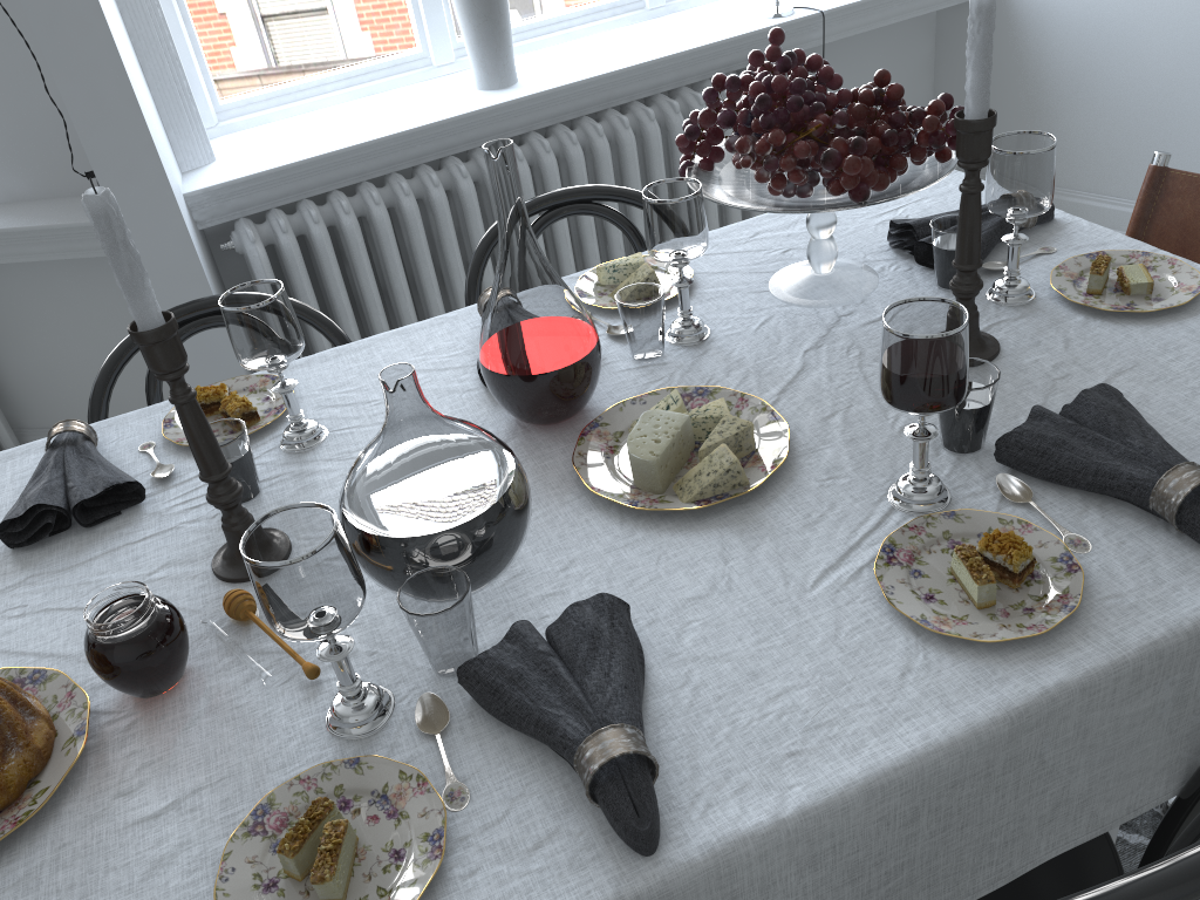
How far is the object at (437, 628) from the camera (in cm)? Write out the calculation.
Opposite edges: (442, 568), (442, 675)
Real size ≈ 9.9 cm
Apparent size = 675 − 568 = 107 px
Focal length ≈ 1040 px
Distance = focal length × real size / apparent size = 1040 × 9.9 / 107 = 96.2 cm
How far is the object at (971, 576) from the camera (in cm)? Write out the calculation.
Opposite edges: (955, 547), (994, 605)
Real size ≈ 6.4 cm
Apparent size = √((994 − 955)² + (605 − 547)²) = 70 px
Distance = focal length × real size / apparent size = 1040 × 6.4 / 70 = 95.1 cm
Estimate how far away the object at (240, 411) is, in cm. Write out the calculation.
Opposite edges: (221, 401), (259, 416)
Real size ≈ 5.7 cm
Apparent size = √((259 − 221)² + (416 − 401)²) = 41 px
Distance = focal length × real size / apparent size = 1040 × 5.7 / 41 = 144.6 cm
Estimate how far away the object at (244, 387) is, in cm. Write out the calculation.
Opposite edges: (164, 436), (279, 399)
Real size ≈ 16.9 cm
Apparent size = √((279 − 164)² + (436 − 399)²) = 121 px
Distance = focal length × real size / apparent size = 1040 × 16.9 / 121 = 145.3 cm
